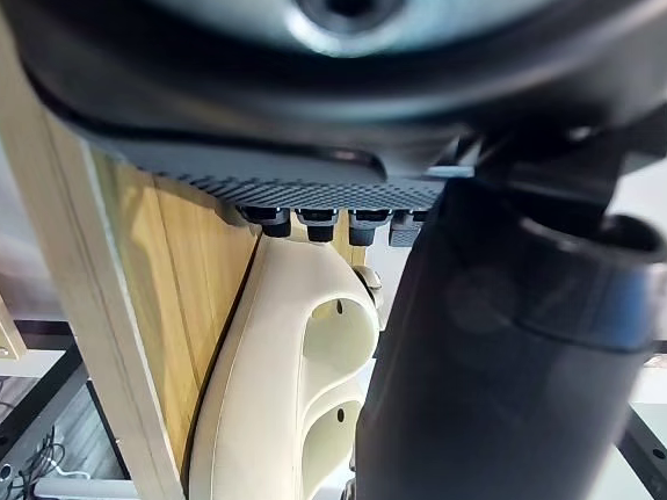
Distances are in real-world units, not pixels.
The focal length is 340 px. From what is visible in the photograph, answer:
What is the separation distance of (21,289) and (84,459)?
98.0cm

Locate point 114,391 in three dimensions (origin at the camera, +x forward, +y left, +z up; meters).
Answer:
(0.088, 0.056, -0.036)

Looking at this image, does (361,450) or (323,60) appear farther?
(361,450)

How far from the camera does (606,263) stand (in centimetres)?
4.4

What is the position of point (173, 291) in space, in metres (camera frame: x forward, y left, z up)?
(0.093, 0.043, -0.011)

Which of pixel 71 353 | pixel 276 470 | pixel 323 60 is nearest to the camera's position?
pixel 323 60

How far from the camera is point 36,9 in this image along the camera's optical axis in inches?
1.68

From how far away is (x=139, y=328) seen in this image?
80mm

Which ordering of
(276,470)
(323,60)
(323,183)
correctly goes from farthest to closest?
(276,470) > (323,183) > (323,60)

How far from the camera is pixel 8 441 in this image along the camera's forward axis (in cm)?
27.2

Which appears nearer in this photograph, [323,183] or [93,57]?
[93,57]

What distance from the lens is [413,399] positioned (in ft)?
0.19

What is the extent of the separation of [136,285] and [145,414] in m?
0.04

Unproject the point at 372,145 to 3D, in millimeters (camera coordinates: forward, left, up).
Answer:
(53, -6, 16)

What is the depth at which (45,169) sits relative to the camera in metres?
0.06

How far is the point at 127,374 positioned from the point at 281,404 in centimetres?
5.6

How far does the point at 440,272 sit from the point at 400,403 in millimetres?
25

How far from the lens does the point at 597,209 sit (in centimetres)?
4.7

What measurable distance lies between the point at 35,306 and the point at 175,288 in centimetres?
40.1

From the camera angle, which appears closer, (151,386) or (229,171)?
(229,171)

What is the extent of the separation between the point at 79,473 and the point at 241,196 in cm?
135.0

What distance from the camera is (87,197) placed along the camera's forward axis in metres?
0.07

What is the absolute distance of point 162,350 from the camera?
0.297 ft
